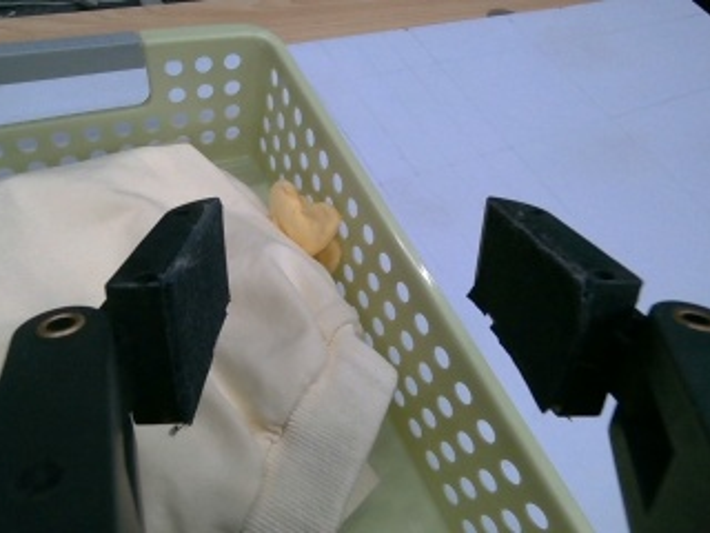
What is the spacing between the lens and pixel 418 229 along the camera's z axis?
309mm

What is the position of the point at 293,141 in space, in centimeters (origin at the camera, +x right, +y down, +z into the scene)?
(-3.2, -6.5, 24.7)

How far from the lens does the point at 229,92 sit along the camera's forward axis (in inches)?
10.25

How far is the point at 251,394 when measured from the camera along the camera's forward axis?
0.159 m

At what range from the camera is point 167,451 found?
0.484 feet

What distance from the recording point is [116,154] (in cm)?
23.4

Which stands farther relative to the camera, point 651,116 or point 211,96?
point 651,116

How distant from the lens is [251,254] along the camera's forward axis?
0.630ft

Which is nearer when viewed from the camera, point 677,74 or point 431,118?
point 431,118

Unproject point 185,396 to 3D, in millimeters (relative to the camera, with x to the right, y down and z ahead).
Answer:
(-29, 22, 80)

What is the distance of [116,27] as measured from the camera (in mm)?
370

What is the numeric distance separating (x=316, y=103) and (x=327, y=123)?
0.014 meters

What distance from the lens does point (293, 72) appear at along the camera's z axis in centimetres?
23.3

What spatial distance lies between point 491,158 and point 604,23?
0.941ft

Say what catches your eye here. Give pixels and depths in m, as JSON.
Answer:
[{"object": "pale green perforated basket", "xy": [380, 276], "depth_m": 0.208}]

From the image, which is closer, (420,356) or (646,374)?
(646,374)

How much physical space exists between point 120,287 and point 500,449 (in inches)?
5.67

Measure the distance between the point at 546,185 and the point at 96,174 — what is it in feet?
0.978
